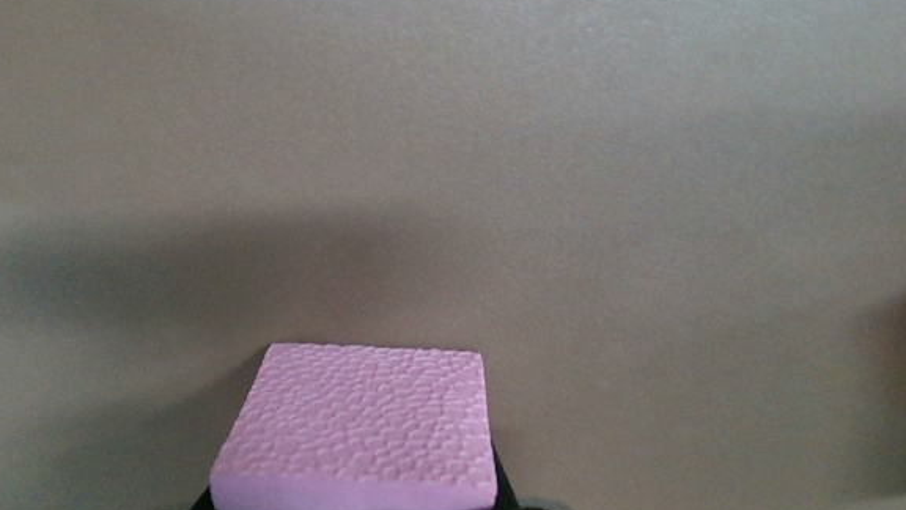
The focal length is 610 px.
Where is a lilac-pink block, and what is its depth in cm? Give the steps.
Pixel: (356, 480)
Edge pixels: (211, 481), (496, 481)
Size in the image = 496 − 211 = 285 px
Physical size ≈ 5.5 cm
Depth = focal length × physical size / size in the image = 610 × 5.5 / 285 = 11.8 cm
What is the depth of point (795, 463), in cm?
18.2
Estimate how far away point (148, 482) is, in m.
0.185
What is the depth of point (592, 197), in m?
0.164
